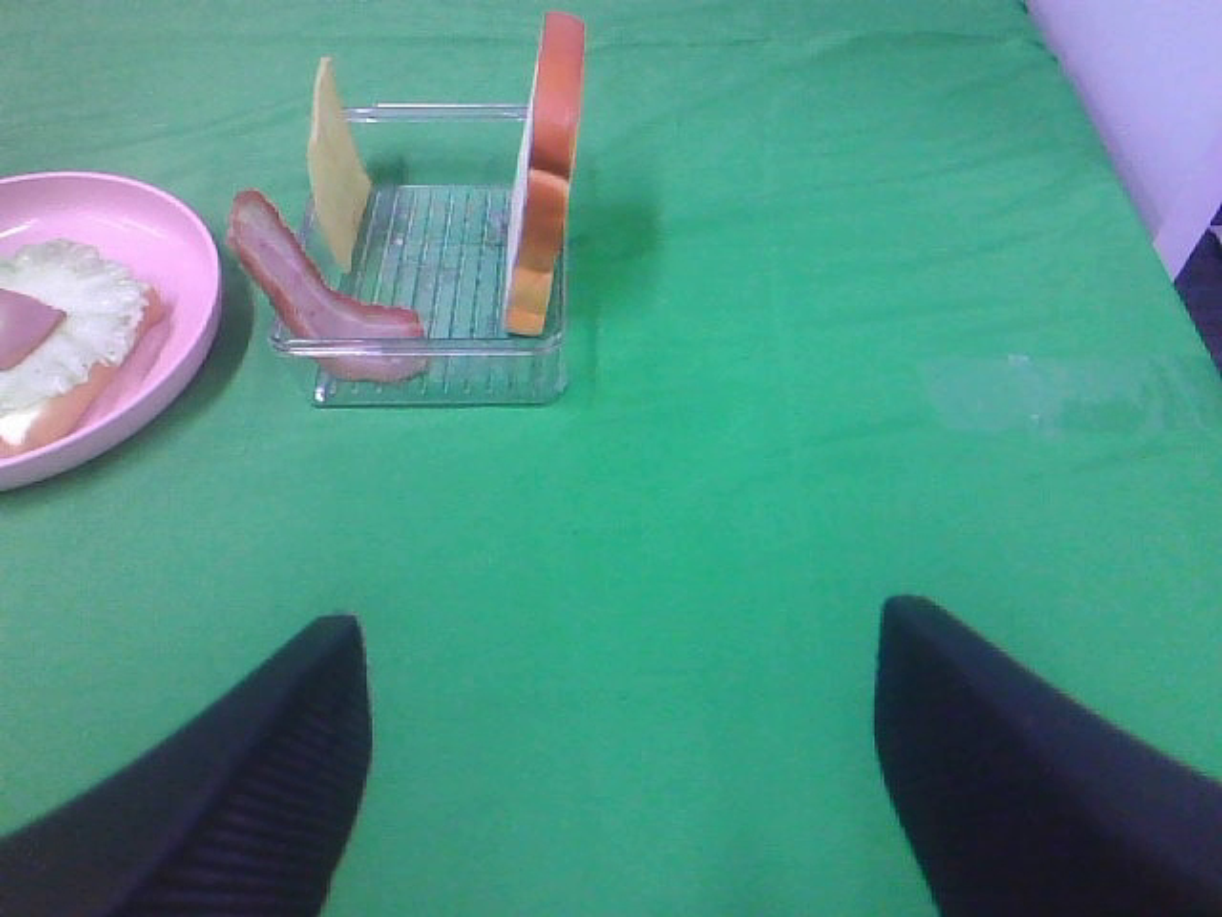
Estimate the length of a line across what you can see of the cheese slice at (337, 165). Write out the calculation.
Physical size ≈ 9.7 cm
Endpoints: (318, 63), (353, 250)
Apparent size = √((353 - 318)² + (250 - 63)²) = 190 px
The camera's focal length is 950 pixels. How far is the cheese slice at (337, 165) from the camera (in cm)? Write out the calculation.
Distance from the camera = focal length · physical size / apparent size = 950 · 9.7 / 190 = 48.5 cm
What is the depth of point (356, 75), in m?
0.65
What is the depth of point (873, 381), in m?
0.48
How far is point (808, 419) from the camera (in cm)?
46.0
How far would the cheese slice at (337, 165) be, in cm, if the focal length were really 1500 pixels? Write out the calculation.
Distance from the camera = focal length · physical size / apparent size = 1500 · 9.7 / 190 = 76.6 cm
